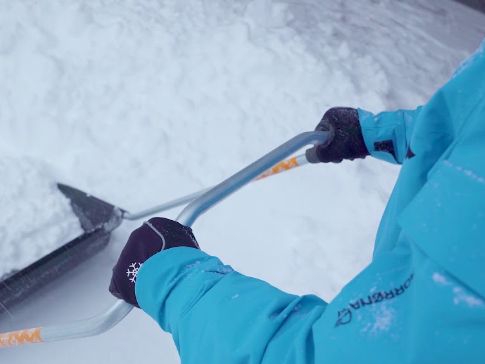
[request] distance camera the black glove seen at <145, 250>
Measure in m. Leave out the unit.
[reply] 0.677
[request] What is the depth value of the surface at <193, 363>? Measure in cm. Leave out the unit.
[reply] 57.0
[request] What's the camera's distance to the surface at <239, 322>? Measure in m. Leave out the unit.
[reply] 0.553
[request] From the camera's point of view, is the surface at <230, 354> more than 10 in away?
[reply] Yes.
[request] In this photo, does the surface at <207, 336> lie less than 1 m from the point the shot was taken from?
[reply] Yes.
